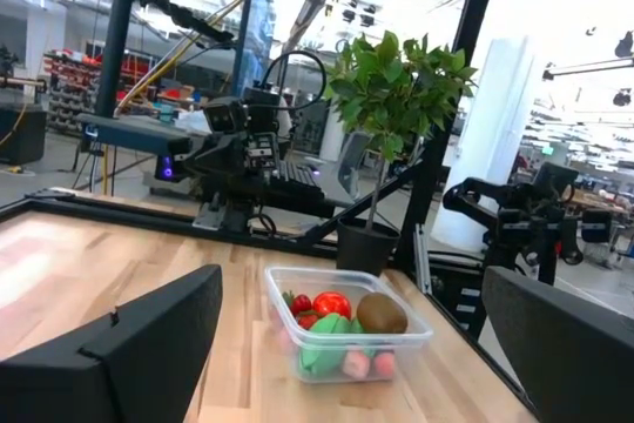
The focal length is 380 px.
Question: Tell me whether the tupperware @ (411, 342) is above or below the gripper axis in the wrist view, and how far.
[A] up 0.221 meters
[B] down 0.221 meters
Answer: [B] down 0.221 meters

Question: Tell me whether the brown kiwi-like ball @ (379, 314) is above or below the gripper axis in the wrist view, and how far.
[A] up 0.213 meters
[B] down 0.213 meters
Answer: [B] down 0.213 meters

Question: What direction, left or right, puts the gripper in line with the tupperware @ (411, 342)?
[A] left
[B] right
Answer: [B] right

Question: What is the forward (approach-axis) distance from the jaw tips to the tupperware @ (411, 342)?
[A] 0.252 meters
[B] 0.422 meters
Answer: [A] 0.252 meters

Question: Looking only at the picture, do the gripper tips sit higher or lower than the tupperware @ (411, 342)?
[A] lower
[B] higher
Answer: [B] higher

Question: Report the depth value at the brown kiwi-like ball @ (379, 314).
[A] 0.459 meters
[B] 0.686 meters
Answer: [A] 0.459 meters

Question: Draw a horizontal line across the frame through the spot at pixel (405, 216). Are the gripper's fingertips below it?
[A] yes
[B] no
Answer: [A] yes

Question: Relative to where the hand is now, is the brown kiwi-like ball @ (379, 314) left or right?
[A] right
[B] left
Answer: [A] right

